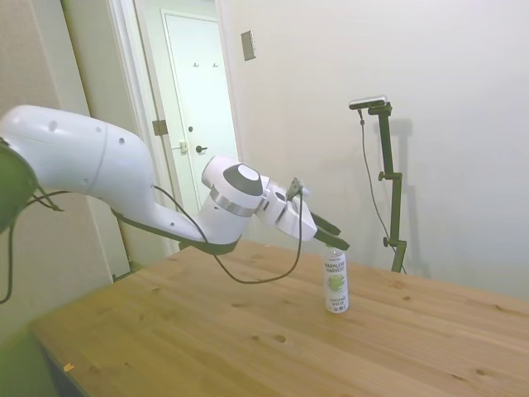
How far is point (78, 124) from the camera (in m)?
0.432
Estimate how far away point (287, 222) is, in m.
0.649
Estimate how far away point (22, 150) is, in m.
0.392
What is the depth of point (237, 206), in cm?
59.8
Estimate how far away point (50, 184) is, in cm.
42.8
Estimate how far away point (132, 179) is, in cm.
47.5
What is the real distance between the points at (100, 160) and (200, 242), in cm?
24.5
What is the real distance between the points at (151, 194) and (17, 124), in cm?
19.5
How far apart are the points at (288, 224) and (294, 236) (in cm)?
2.9
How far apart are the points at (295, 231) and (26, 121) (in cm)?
46.3
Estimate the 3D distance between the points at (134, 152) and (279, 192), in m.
0.317
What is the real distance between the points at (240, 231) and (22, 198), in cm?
36.1
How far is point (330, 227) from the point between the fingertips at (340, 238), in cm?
4.2
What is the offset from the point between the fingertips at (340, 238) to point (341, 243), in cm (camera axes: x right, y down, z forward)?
-0.9, 0.5, -4.4
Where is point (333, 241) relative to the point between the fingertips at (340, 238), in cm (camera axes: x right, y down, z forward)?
-2.8, 0.1, -4.9
